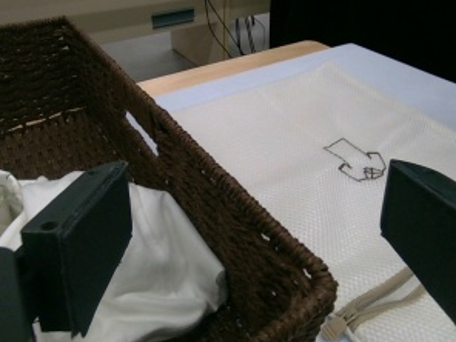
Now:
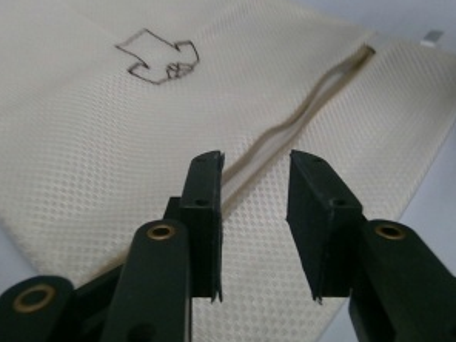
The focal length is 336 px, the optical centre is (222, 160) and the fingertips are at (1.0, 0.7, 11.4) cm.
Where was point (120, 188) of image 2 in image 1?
[351, 248]
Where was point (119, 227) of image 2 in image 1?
[356, 272]
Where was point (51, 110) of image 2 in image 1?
[292, 187]
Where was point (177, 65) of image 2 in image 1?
[371, 169]
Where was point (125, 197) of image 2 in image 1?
[355, 255]
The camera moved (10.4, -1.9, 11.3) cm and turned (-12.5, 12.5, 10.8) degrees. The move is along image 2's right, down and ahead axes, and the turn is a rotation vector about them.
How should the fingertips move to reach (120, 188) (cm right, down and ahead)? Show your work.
Same point in image 1: (351, 248)
Lens distortion: small
Corrected for the turn = (351, 248) rotated by (12.5, -12.5, -10.8) degrees = (276, 153)
Parallax in x = 276 - 120 = 156 px
Pixels from centre = 276 - 222 = 54 px
Depth = (focal length * move right - pixels from centre * move ahead) / parallax = (336 * 10.4 - 54 * 11.3) / 156 = (3494.4 - 610.2) / 156 = 2884.2 / 156 = 18.5 cm
Right of the camera = (x - centre x) * depth / focal length = (120 - 222) * 18.5 / 336 = -5.6 cm
Down from the camera = (y - centre y) * depth / focal length = (188 - 160) * 18.5 / 336 = 1.5 cm
From the fingertips = (right, down, depth) - fingertips = (-5.6, 1.5, 18.5) - (1.0, 0.7, 11.4) = (-6.6, 0.8, 7.1) cm
Is that point where the fingertips would close? no
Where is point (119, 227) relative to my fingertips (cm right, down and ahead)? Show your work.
Same point in image 1: (356, 272)
Lens distortion: small
Corrected for the turn = (356, 272) rotated by (12.5, -12.5, -10.8) degrees = (283, 173)
Parallax in x = 283 - 119 = 164 px
Pixels from centre = 283 - 222 = 61 px
Depth = (focal length * move right - pixels from centre * move ahead) / parallax = (336 * 10.4 - 61 * 11.3) / 164 = (3494.4 - 689.3) / 164 = 2805.1 / 164 = 17.1 cm
Right of the camera = (x - centre x) * depth / focal length = (119 - 222) * 17.1 / 336 = -5.2 cm
Down from the camera = (y - centre y) * depth / focal length = (227 - 160) * 17.1 / 336 = 3.4 cm
From the fingertips = (right, down, depth) - fingertips = (-5.2, 3.4, 17.1) - (1.0, 0.7, 11.4) = (-6.2, 2.7, 5.7) cm
Is that point where the fingertips would close? no
